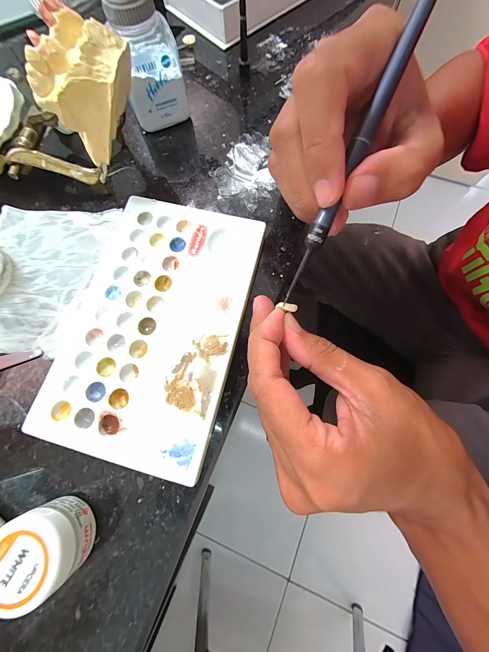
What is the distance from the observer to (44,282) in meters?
0.17

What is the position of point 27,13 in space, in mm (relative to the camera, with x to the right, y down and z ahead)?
(-204, -294, 241)

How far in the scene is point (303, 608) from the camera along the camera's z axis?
0.72 m

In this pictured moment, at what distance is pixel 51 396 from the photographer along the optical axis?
13.6cm

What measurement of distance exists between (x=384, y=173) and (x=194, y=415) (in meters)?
0.14

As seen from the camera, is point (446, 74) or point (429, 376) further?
point (429, 376)

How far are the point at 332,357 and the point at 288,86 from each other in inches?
9.20

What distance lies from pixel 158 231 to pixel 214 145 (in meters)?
0.09

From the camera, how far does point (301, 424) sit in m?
0.10

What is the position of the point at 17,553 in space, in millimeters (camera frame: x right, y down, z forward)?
(-90, 90, 101)

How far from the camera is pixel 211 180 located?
0.617ft

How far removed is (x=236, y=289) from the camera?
0.500 ft

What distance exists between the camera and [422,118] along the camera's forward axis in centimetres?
12.1

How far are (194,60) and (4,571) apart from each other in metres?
0.35

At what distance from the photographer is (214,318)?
0.15 m

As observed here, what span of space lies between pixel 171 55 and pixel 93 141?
0.321 feet

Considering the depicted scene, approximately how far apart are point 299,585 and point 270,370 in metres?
0.97

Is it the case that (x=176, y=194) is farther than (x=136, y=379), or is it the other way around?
(x=176, y=194)

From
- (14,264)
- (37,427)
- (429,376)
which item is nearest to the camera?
(37,427)

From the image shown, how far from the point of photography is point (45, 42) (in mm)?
113

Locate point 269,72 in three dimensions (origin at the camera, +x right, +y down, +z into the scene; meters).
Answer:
(0.021, -0.219, 0.221)

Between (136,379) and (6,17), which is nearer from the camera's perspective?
(136,379)

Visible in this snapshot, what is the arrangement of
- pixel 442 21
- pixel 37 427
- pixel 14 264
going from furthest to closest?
pixel 442 21, pixel 14 264, pixel 37 427
